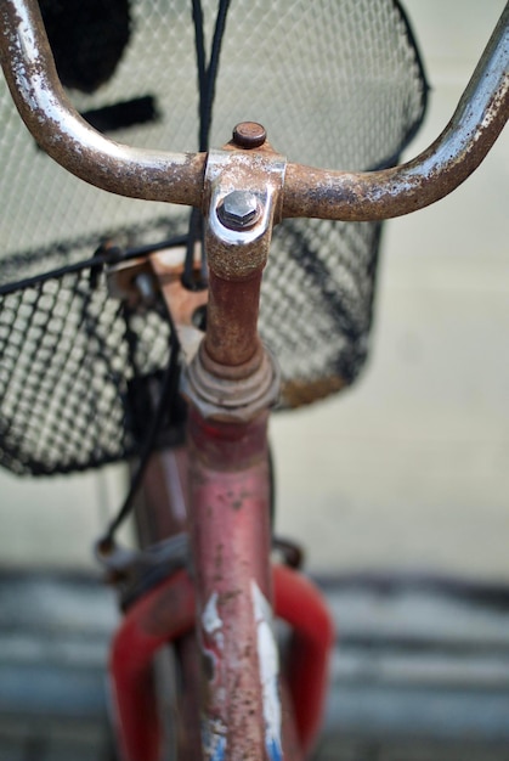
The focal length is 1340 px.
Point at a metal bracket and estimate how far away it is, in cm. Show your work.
Position in the image: (249, 223)
Opposite edges: (232, 278), (250, 151)
Apparent size = √((250 − 232)² + (278 − 151)²) = 128 px
True size ≈ 5.4 cm
Depth = focal length × true size / apparent size = 1340 × 5.4 / 128 = 56.5 cm
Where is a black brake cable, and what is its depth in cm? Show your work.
Position in the image: (148, 439)
Opposite edges: (107, 551), (170, 317)
Apparent size = √((170 − 107)² + (551 − 317)²) = 242 px
True size ≈ 13.3 cm
Depth = focal length × true size / apparent size = 1340 × 13.3 / 242 = 73.6 cm
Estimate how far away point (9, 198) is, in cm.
88.2
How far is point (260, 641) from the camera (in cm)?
65.6
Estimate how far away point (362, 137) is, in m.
0.755
